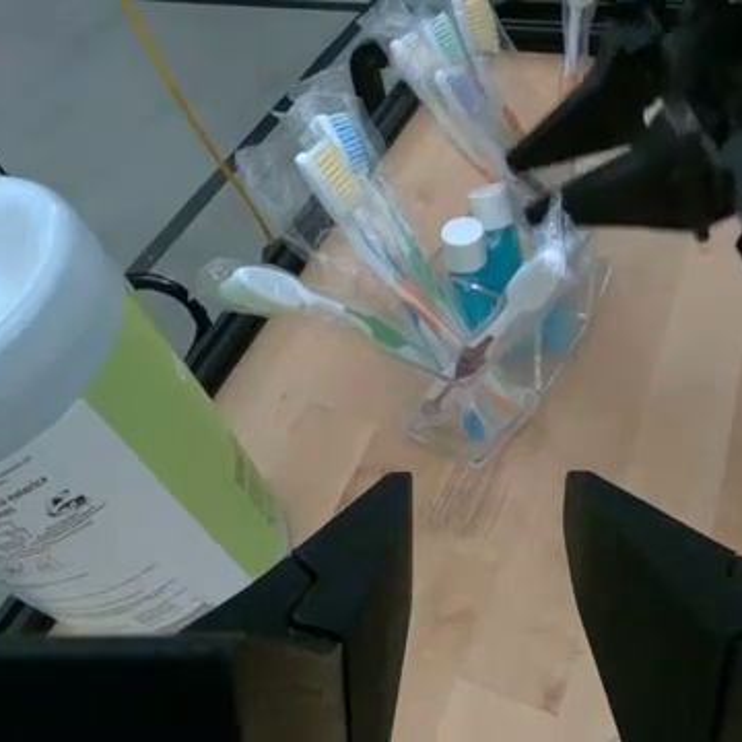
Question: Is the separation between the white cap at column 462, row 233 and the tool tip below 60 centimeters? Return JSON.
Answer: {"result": true}

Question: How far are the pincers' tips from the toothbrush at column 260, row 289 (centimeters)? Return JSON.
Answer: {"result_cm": 17.7}

